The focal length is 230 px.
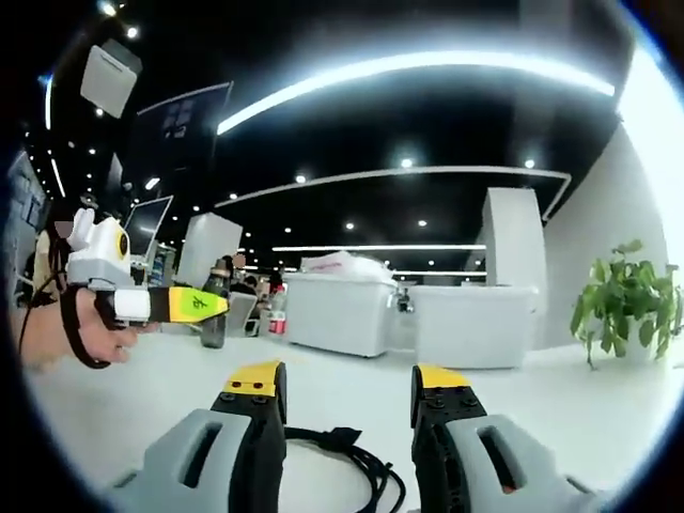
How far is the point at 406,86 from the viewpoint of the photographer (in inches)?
71.30

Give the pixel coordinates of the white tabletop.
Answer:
[534,412]

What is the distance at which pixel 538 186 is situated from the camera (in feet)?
8.543

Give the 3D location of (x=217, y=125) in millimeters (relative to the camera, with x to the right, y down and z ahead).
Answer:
(-463, -446, 568)

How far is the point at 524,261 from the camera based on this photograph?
2231mm

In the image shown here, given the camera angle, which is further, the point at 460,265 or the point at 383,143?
the point at 460,265

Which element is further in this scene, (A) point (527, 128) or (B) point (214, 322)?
(A) point (527, 128)

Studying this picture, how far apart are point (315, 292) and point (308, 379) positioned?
412 millimetres

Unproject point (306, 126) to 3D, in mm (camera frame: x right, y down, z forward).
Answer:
(-624, -1703, 2559)

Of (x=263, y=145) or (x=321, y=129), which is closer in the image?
(x=321, y=129)

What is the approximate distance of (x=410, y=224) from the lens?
4643 mm

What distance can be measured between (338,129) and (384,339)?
2.665m

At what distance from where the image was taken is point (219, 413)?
0.051 meters

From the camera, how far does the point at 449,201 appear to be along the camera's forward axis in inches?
145.22

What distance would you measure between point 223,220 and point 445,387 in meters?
5.934

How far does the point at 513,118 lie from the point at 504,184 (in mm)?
1337

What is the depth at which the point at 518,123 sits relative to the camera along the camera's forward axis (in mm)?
1751

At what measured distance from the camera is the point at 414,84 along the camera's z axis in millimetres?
1778
